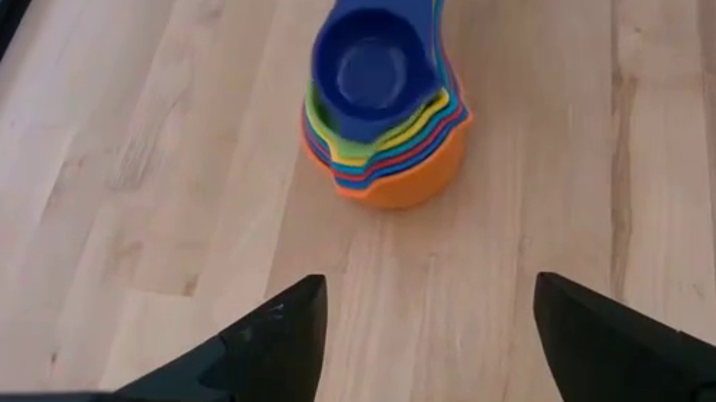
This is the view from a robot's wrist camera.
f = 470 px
The surface at <398, 219> to the surface at <245, 33>, how far? No need to be exact. Spell it out.
Answer:
one hundred ninety-five millimetres
Tell me which of the surface at <245, 33> and the surface at <387, 0> sits nearer to the lens.
Answer:
the surface at <387, 0>
Let me know the depth of the surface at <706, 36>. No need to be exact. Spell it out.
Answer:
two hundred fifty-five millimetres
How far into the scene is the surface at <650, 304>, counting from the camera? No need to be exact. Spell it out.
Answer:
two hundred fourteen millimetres
What's the camera's distance to the surface at <398, 219>? No need to be exact. Spell it out.
Answer:
two hundred sixty-seven millimetres
